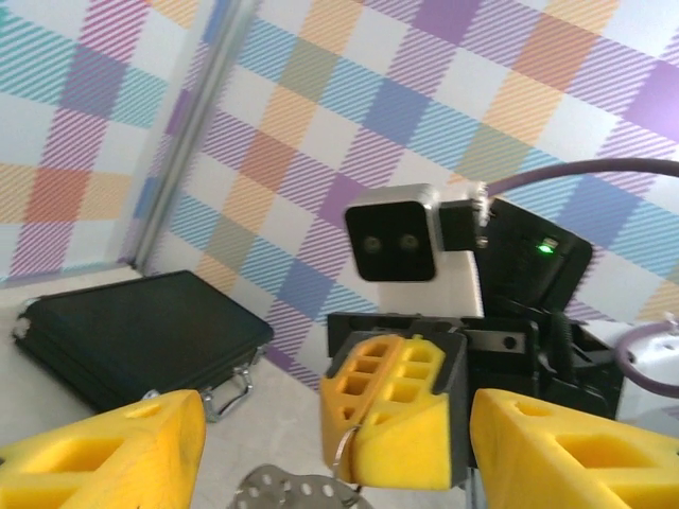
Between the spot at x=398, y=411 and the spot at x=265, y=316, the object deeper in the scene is the spot at x=265, y=316.
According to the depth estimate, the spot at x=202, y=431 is 0.094 meters from the camera.
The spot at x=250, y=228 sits 0.803 meters from the camera.
